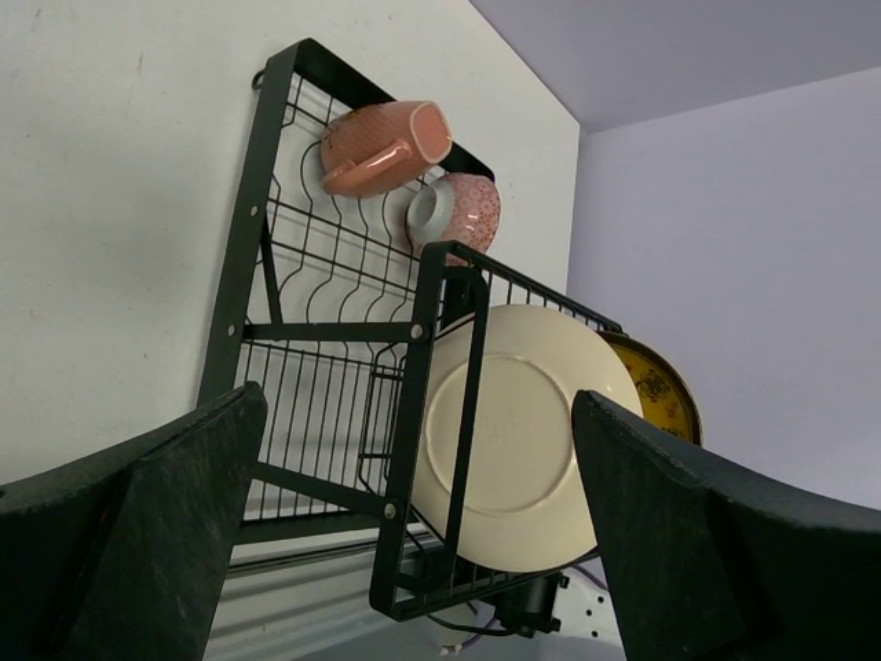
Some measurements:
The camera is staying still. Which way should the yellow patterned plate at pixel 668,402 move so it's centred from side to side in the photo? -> Left
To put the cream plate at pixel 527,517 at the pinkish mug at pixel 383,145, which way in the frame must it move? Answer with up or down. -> Up
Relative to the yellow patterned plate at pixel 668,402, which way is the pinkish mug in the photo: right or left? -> Left
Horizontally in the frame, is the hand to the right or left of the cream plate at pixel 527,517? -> Left
